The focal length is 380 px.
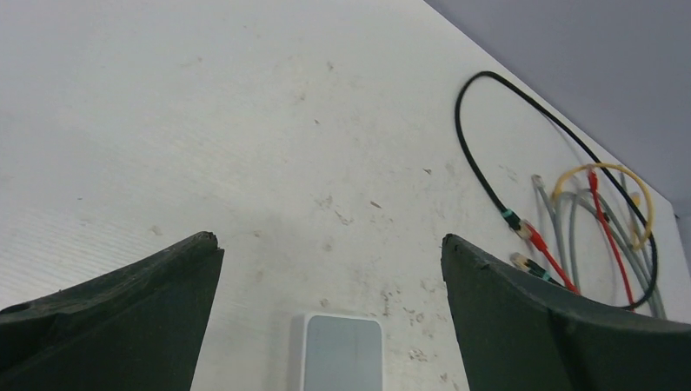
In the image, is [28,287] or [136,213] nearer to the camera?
[28,287]

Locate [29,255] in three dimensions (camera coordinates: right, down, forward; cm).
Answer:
(-18.5, 3.5, 21.5)

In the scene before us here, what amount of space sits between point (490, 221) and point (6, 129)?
45.1 cm

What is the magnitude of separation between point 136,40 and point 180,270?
0.854 ft

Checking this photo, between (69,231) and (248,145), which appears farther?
(248,145)

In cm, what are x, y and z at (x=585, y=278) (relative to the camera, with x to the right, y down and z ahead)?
(33.2, 11.5, 51.9)

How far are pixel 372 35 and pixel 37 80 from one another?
13.34 inches

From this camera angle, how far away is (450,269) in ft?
0.445

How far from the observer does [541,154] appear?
0.573m

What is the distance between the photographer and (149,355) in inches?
3.78

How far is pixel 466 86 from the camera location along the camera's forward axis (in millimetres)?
519

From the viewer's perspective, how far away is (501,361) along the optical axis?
0.295ft

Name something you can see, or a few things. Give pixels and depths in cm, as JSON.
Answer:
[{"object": "switch", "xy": [339, 360], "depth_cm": 27.0}]

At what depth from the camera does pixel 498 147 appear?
517 millimetres

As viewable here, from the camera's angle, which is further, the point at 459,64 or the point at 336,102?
the point at 459,64

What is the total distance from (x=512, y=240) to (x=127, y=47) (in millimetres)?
447

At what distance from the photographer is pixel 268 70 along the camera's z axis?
1.163 feet

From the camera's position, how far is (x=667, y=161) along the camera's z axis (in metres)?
0.702
